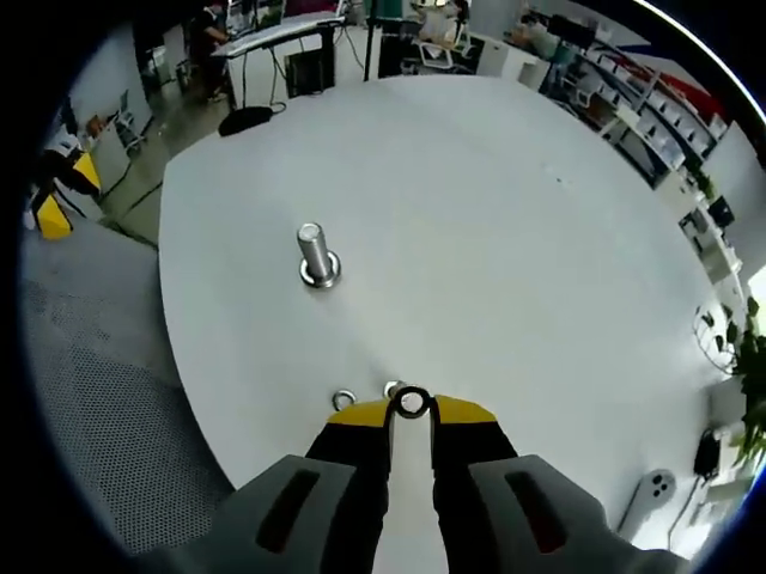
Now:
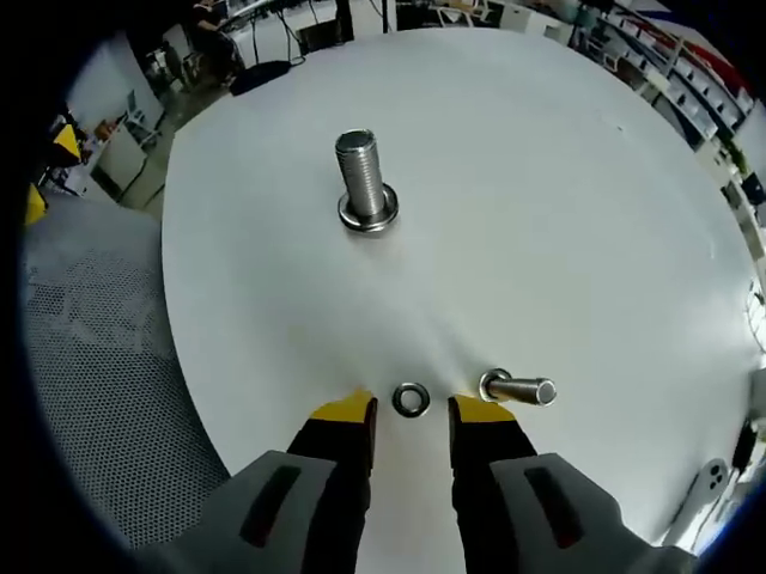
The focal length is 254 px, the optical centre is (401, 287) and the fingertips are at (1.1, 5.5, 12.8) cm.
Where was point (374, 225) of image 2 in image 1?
[324, 283]
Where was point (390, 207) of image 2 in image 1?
[335, 272]
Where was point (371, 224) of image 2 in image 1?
[322, 282]
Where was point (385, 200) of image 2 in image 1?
[332, 267]
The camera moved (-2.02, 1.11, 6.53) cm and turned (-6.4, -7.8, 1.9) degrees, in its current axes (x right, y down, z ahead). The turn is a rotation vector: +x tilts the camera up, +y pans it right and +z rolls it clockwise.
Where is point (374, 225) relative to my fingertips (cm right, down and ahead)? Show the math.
In image 1: (324, 283)
Lens distortion: small
Corrected for the turn = (324, 283) rotated by (6.4, 7.8, -1.9) degrees = (360, 257)
Parallax in y = 257 - 225 = 32 px
Pixels from centre = 257 - 287 = -30 px
Depth = (focal length * move down - pixels from centre * move ahead) / parallax = (254 * 1.11 - (-30) * 6.53) / 32 = (281.94 - (-195.9)) / 32 = 477.84 / 32 = 14.9 cm
Right of the camera = (x - centre x) * depth / focal length = (374 - 401) * 14.9 / 254 = -1.6 cm
Down from the camera = (y - centre y) * depth / focal length = (225 - 287) * 14.9 / 254 = -3.6 cm
From the fingertips = (right, down, depth) - fingertips = (-1.6, -3.6, 14.9) - (1.1, 5.5, 12.8) = (-2.7, -9.1, 2.1) cm
Is that point where the fingertips would close? no
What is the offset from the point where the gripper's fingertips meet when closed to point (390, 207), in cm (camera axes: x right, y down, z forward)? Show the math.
In image 1: (335, 272)
Lens distortion: small
Corrected for the turn = (335, 272) rotated by (6.4, 7.8, -1.9) degrees = (369, 246)
Parallax in y = 246 - 207 = 39 px
Pixels from centre = 246 - 287 = -41 px
Depth = (focal length * move down - pixels from centre * move ahead) / parallax = (254 * 1.11 - (-41) * 6.53) / 39 = (281.94 - (-267.73)) / 39 = 549.67 / 39 = 14.1 cm
Right of the camera: about -0.6 cm
Down from the camera: about -4.6 cm
From the fingertips = (right, down, depth) - fingertips = (-0.6, -4.6, 14.1) - (1.1, 5.5, 12.8) = (-1.7, -10.1, 1.3) cm
Is that point where the fingertips would close? no
